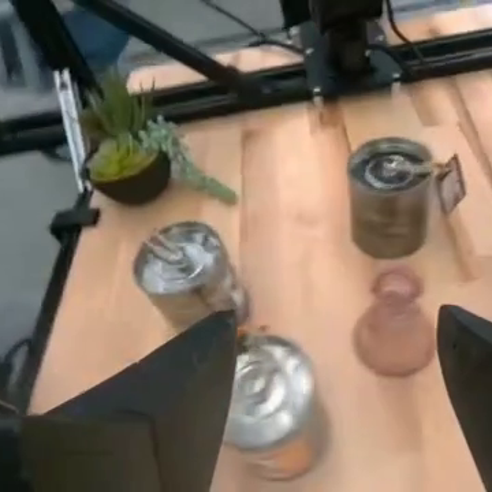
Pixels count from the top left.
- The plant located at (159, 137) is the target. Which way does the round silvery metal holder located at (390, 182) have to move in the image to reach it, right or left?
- left
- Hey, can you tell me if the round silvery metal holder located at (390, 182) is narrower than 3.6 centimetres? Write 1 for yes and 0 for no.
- 0
